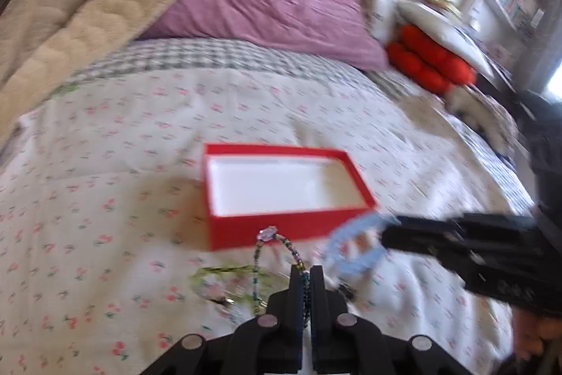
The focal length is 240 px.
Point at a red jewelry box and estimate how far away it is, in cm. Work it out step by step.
Location: (306, 192)
Edge pixels: (285, 145), (294, 240)
Apparent span = √((294 - 285)² + (240 - 145)²) = 95 px
Actual span ≈ 10.7 cm
Distance = focal length × actual span / apparent span = 240 × 10.7 / 95 = 27.0 cm
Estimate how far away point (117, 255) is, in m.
0.175
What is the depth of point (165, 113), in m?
0.290
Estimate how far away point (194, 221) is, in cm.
23.1
